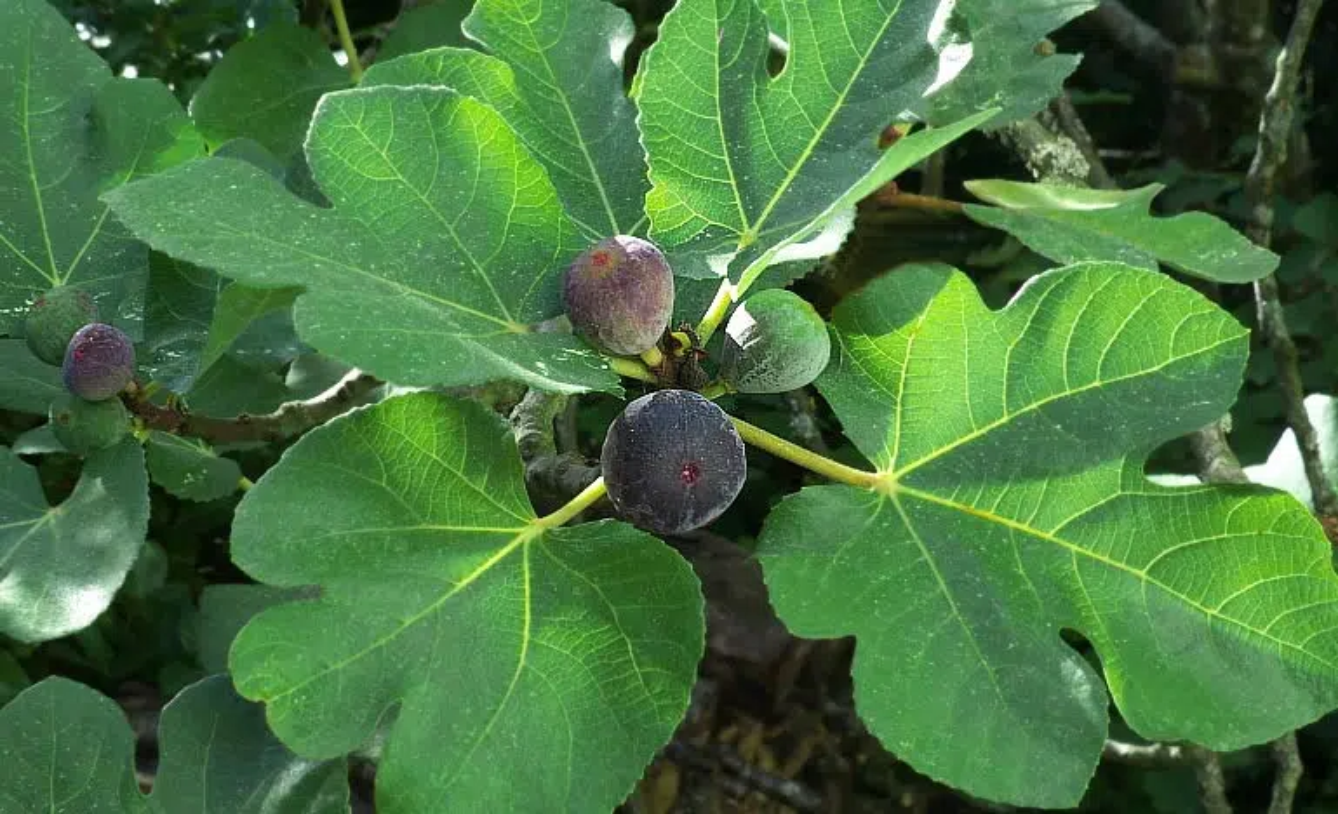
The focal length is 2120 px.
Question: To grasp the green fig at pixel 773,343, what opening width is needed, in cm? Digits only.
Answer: 3

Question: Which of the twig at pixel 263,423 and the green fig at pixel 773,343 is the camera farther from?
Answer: twig

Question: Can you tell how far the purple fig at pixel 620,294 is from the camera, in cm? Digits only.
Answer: 63

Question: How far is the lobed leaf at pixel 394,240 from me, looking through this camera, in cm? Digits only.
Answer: 65

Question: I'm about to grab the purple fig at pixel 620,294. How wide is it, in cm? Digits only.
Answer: 4

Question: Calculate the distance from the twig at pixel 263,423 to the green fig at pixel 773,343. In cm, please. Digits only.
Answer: 29

